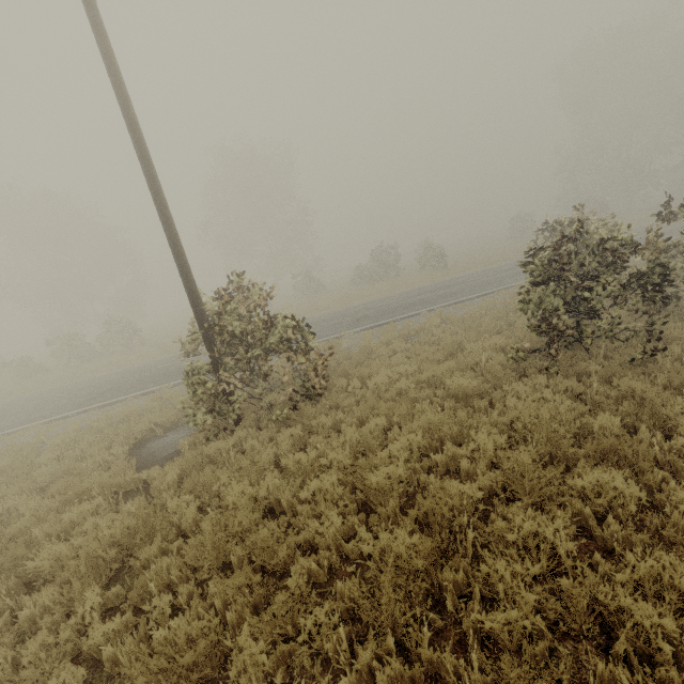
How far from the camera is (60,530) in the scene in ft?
19.8

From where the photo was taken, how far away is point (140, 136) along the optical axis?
22.1 ft

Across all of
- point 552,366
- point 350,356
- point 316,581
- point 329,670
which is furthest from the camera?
point 350,356

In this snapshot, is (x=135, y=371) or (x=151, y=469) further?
(x=135, y=371)

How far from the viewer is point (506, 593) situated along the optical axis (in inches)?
134

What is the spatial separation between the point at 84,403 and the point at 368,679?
49.9ft

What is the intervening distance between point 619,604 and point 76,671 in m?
5.18

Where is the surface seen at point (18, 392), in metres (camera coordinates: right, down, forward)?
(-19.33, 3.04, 20.45)

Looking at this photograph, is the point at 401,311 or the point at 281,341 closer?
the point at 281,341

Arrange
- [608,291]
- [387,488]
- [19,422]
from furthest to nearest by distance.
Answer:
[19,422] > [608,291] > [387,488]

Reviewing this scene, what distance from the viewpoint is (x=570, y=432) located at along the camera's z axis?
5.09 m

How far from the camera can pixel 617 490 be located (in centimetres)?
393

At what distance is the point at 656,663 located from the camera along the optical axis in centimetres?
270

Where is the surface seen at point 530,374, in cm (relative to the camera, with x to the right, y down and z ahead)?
(427, 74, 775)

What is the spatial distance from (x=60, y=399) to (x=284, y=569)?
16.1 m

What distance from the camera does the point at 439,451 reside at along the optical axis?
5.56 m

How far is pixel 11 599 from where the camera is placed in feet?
16.6

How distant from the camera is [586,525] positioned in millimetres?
4047

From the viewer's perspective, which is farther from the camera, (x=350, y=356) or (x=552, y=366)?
(x=350, y=356)

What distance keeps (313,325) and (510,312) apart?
9482 mm
